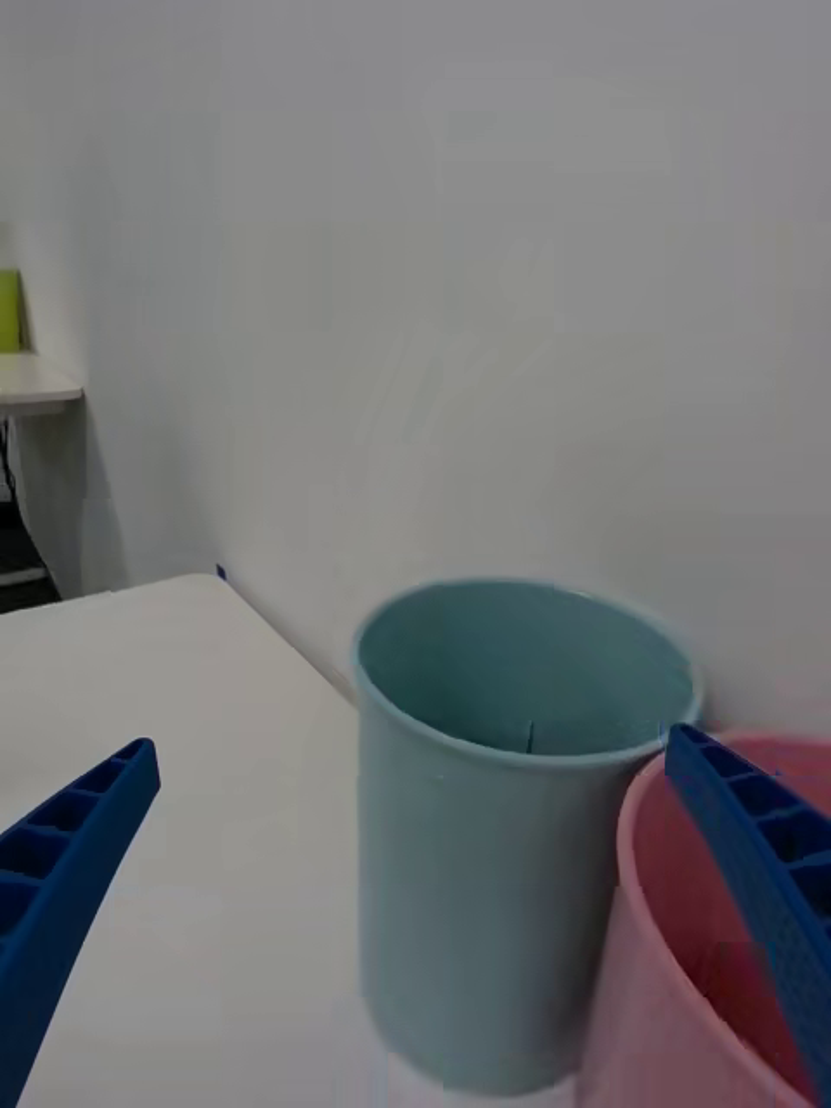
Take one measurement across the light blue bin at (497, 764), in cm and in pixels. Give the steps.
True span ≈ 26.5 cm
Edges: (395, 1048), (559, 588)
Apparent span = √((559 − 395)² + (1048 − 588)²) = 488 px
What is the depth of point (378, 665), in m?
0.360
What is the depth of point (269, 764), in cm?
56.8
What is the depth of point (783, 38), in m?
0.267
